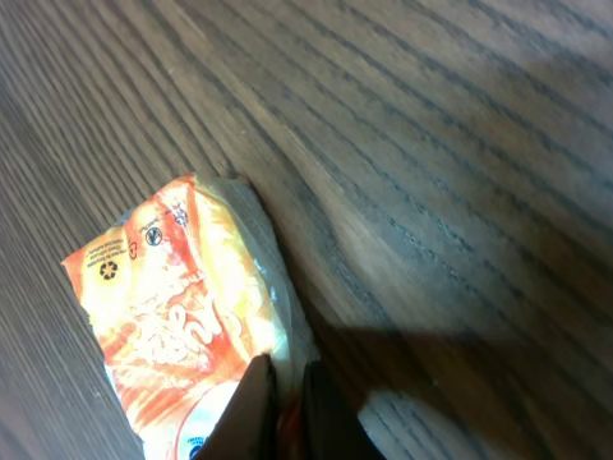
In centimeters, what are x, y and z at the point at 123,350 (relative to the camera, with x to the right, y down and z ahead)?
(-4.7, 3.1, 10.5)

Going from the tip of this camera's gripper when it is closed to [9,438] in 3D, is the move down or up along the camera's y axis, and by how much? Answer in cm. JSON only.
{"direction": "down", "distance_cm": 5.5}

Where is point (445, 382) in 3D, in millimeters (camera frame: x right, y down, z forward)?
(32, 35, 96)

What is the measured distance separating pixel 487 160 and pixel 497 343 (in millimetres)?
40

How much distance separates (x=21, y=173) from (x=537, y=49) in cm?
17.6

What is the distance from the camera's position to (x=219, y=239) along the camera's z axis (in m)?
0.094

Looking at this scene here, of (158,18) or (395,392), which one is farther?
(158,18)

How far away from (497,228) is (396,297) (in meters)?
0.028

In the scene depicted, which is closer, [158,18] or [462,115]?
[462,115]

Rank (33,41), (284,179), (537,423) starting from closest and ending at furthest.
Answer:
(537,423) → (284,179) → (33,41)

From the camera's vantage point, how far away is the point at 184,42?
12.2cm

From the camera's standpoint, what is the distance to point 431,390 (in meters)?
0.098

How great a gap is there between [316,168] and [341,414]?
0.199 feet

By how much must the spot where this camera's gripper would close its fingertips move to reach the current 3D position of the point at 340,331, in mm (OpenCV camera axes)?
(10, -8, 12)

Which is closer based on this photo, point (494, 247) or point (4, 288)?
point (494, 247)

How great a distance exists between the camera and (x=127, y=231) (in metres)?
0.104

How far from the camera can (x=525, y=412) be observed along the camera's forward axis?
0.294 feet

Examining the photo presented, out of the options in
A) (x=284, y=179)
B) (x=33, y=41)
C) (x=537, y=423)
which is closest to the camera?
(x=537, y=423)

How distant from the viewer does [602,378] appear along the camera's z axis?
0.083m

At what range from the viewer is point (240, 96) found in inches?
4.52

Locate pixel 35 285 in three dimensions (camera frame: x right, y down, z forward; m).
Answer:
(-0.107, 0.022, 0.160)

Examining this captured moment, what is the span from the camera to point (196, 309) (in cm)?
9.7

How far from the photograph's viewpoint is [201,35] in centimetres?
11.9

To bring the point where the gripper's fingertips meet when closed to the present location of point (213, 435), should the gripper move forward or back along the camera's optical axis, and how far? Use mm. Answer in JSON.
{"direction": "back", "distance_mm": 33}

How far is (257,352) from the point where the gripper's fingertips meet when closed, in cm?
1.3

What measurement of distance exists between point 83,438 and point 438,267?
0.146 metres
